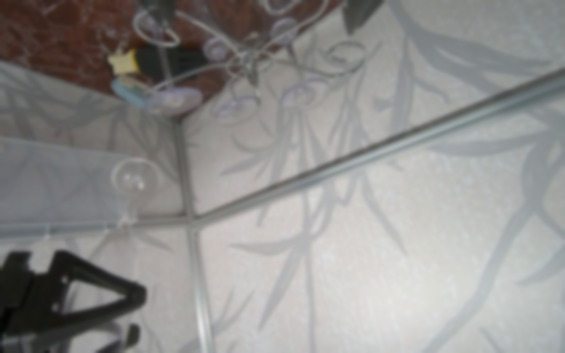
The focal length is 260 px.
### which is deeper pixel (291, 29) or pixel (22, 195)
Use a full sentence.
Of the two, pixel (291, 29) and pixel (22, 195), the farther is pixel (22, 195).

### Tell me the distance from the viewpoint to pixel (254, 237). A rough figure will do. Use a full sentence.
Pixel (254, 237) sits 32 inches from the camera.

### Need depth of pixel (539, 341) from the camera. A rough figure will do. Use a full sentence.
Along the camera's viewing axis, pixel (539, 341) is 20 inches out.

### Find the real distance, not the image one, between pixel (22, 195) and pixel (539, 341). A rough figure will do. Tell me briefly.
Straight-line distance, pixel (22, 195) to pixel (539, 341): 40 inches.

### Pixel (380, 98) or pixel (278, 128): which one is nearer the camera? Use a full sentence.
Between pixel (380, 98) and pixel (278, 128), the one that comes first in depth is pixel (380, 98).

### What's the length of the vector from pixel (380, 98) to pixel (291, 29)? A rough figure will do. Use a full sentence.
The straight-line distance between pixel (380, 98) and pixel (291, 29) is 14 inches.

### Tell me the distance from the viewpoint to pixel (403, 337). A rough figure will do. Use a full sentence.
Seen from the camera, pixel (403, 337) lies at a depth of 24 inches.

